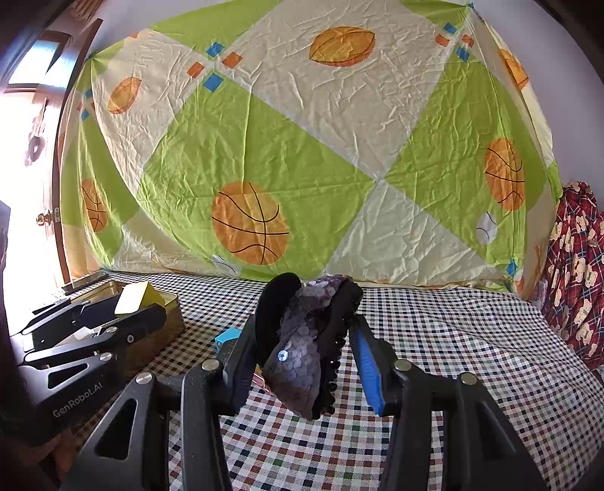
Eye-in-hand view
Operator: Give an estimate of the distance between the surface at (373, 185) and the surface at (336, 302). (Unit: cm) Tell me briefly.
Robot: Straight line: 33.0 cm.
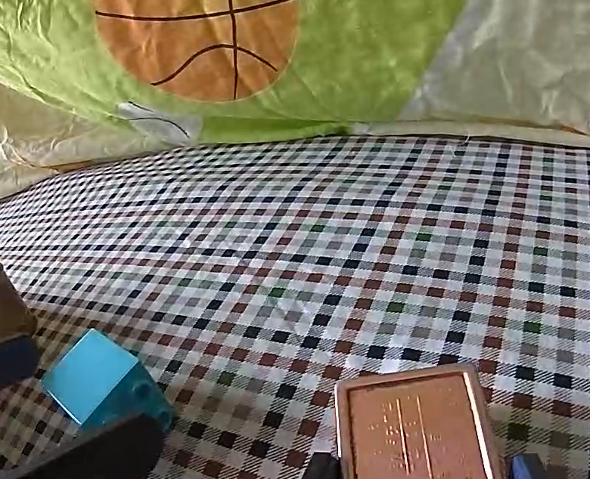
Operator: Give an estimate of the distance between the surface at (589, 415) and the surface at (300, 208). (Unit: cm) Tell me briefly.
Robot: Straight line: 18.1 cm.
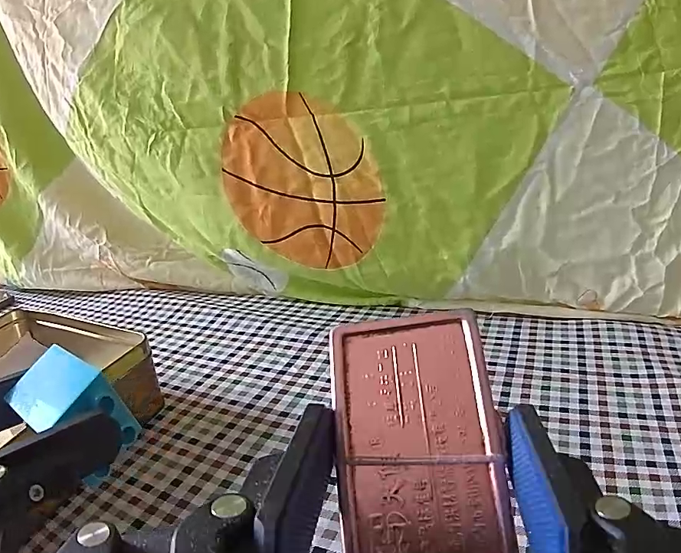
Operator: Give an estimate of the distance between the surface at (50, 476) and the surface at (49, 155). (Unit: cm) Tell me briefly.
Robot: Straight line: 53.6 cm.
